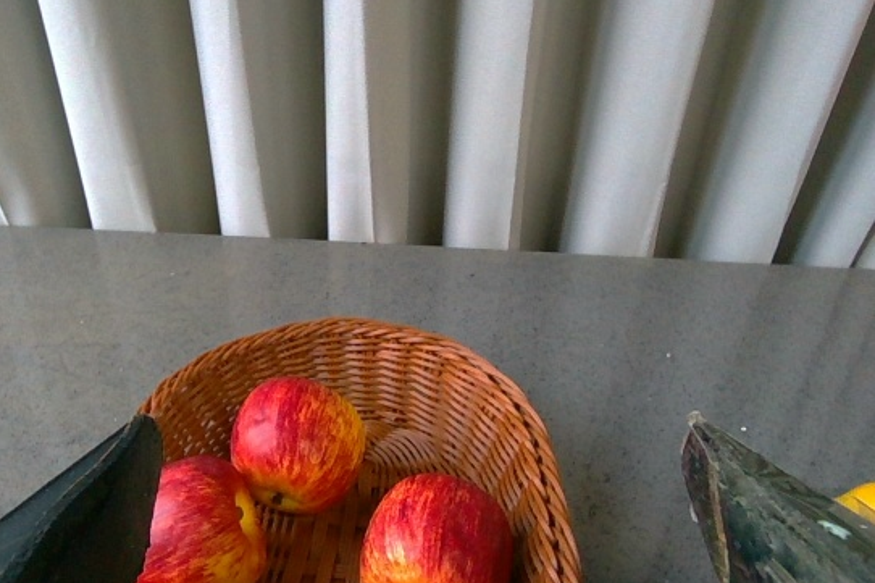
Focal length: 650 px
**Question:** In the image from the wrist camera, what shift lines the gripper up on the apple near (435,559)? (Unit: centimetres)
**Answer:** 2.4 to the right and 16.0 down

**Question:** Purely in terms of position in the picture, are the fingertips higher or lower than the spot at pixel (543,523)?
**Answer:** higher

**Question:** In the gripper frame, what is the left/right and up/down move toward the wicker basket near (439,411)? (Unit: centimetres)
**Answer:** 4.5 to the right and 20.0 down

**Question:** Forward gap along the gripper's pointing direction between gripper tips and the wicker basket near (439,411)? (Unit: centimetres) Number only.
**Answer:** 25.0

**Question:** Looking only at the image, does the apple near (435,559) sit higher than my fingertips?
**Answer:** no

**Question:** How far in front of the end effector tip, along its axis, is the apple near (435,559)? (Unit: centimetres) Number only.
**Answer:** 10.3

